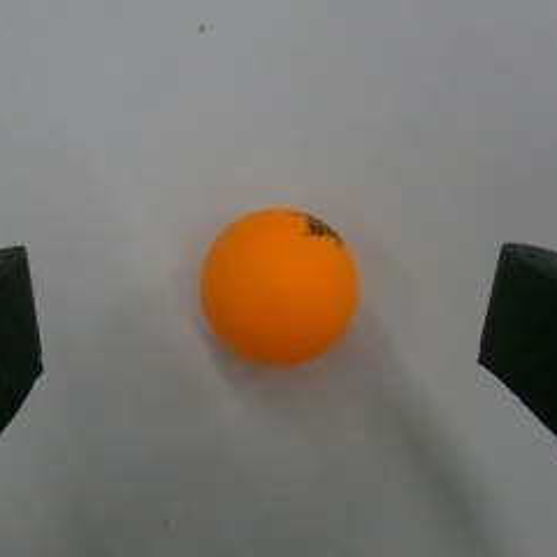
depth reading for the orange ball (mm) = 116
the orange ball width estimate (mm) = 38
